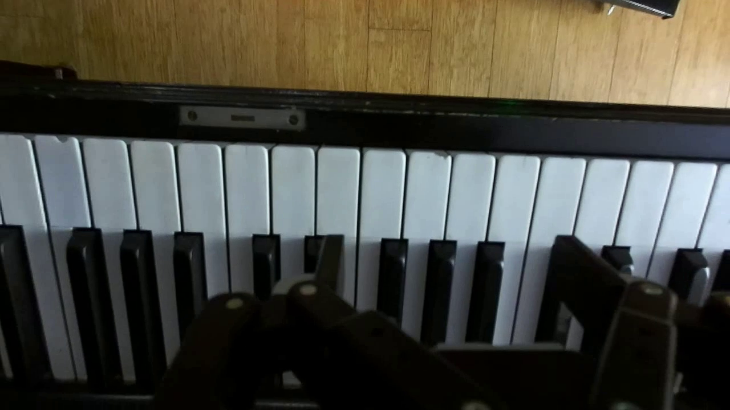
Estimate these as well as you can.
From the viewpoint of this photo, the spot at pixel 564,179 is 220 millimeters away.
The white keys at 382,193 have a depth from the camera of 220 millimeters.
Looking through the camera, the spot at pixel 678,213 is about 227 millimeters away.
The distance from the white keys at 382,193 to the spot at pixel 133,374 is 179 millimeters.
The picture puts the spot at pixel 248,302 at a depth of 113 millimeters.
